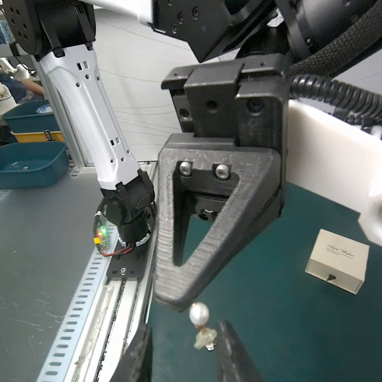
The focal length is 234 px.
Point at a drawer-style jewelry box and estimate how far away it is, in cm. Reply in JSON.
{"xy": [339, 260], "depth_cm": 40.9}
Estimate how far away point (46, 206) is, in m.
0.640
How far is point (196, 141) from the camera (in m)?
0.139
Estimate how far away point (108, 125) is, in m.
0.358
